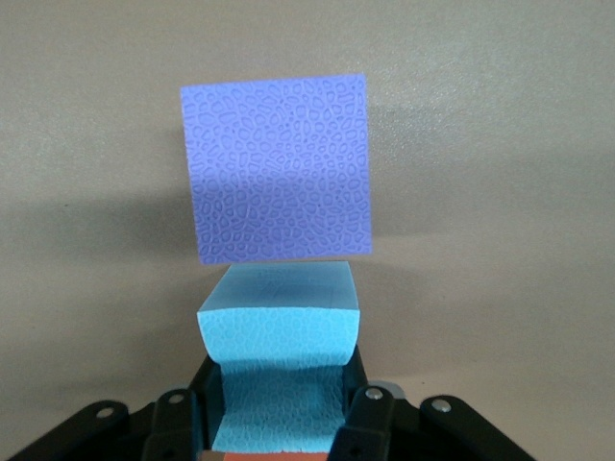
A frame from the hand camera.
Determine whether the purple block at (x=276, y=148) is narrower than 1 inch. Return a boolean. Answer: false
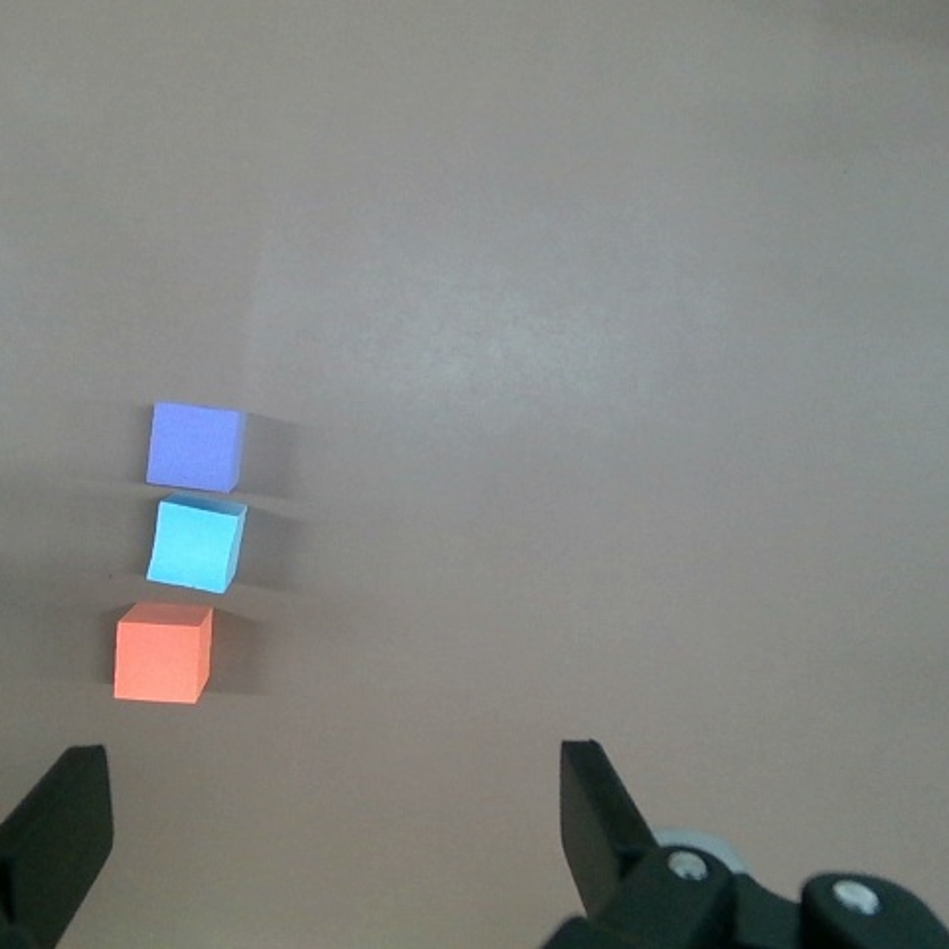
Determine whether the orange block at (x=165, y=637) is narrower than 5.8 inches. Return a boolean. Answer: true
